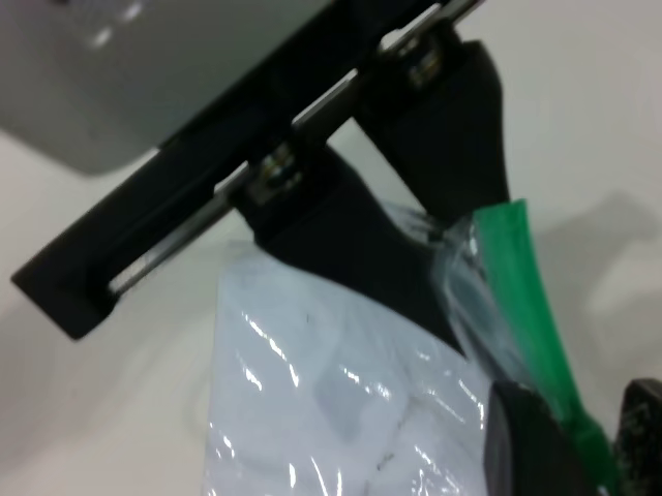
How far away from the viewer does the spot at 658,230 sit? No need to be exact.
About 0.26 meters
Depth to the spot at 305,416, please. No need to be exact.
About 0.29 meters
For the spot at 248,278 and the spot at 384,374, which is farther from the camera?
The spot at 248,278
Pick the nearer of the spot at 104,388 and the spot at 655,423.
The spot at 655,423
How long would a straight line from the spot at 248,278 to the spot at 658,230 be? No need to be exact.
About 0.20 meters
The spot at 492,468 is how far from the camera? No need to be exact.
About 0.09 meters
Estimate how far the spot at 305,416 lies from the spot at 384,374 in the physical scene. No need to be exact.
About 0.04 meters
